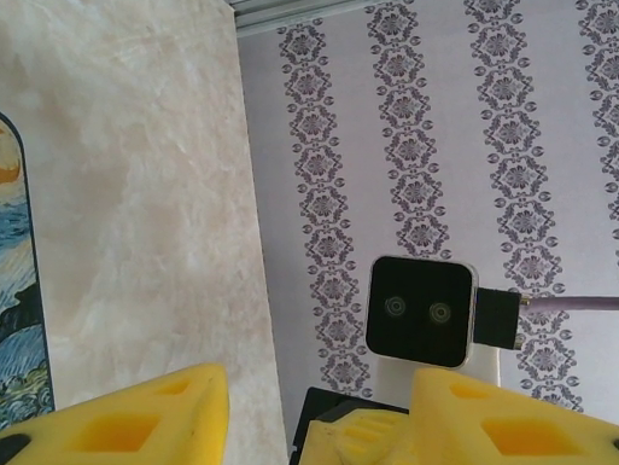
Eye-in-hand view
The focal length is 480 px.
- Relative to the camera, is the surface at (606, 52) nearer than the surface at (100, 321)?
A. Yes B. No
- B. No
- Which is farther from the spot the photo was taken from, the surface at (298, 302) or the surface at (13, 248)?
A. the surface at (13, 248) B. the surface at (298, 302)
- B. the surface at (298, 302)
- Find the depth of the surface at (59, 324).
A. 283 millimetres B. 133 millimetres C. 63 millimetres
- A. 283 millimetres
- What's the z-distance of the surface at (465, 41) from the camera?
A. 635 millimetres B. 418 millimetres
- A. 635 millimetres
